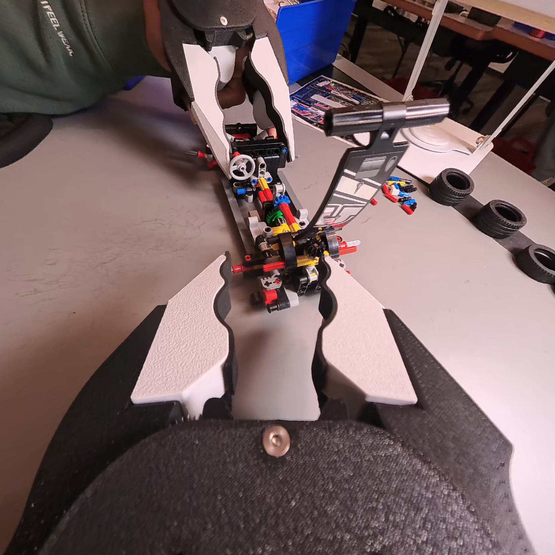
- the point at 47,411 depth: 13.7 centimetres.
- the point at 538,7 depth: 21.4 centimetres.
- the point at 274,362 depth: 16.7 centimetres.
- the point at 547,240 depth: 28.1 centimetres.
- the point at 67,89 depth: 24.9 centimetres.
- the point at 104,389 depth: 6.3 centimetres.
